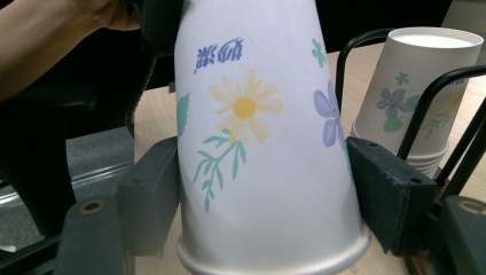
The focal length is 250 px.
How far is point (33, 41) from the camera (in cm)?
23.7
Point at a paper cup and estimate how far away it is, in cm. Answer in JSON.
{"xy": [272, 221], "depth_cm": 5.9}
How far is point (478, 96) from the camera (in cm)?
35.9
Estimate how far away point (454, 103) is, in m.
0.166
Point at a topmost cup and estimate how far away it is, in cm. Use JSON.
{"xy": [425, 52], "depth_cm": 15.2}
